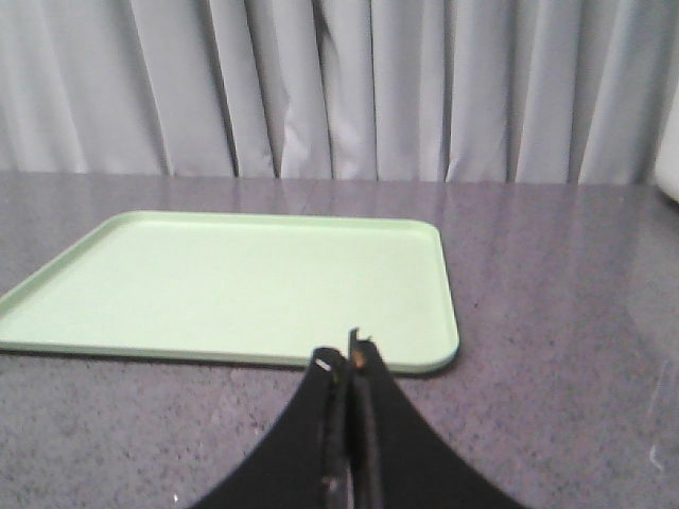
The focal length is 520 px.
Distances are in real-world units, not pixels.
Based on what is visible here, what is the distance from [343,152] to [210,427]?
0.54 m

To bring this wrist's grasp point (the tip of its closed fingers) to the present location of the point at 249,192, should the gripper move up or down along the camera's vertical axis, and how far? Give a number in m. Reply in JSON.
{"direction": "up", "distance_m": 0.104}

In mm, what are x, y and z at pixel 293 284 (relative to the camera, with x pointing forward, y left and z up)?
(478, 39, -39)

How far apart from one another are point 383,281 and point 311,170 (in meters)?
0.35

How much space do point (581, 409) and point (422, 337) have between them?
0.12 meters

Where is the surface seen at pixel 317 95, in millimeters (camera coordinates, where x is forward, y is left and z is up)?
(757, 27, 212)

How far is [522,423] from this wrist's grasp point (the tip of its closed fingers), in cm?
24.7

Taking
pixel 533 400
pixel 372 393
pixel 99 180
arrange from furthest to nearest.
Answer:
pixel 99 180
pixel 533 400
pixel 372 393

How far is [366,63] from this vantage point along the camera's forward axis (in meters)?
0.73

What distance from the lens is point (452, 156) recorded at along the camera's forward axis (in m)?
0.78

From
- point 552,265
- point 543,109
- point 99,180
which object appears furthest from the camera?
point 99,180

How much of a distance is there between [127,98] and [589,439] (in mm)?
739

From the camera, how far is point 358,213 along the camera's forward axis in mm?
665

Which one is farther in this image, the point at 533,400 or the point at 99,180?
the point at 99,180

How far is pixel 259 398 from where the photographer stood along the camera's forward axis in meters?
0.35

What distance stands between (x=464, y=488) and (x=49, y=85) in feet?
2.97

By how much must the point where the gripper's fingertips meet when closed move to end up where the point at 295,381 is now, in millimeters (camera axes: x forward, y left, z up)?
(246, 31, -64)

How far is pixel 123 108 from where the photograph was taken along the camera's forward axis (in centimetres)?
79.3

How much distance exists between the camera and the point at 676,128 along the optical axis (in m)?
0.63

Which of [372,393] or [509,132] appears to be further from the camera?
[509,132]

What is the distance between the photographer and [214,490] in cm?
6.5

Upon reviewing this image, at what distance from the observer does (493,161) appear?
76.8 centimetres

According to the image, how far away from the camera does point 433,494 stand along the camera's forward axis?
6.2 cm

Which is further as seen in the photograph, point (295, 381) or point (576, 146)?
point (576, 146)

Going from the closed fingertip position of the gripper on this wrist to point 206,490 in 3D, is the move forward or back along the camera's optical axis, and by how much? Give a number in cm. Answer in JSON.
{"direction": "forward", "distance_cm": 16.4}

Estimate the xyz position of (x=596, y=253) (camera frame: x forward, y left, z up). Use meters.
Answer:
(0.550, -0.272, -0.012)

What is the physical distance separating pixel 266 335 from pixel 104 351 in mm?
117
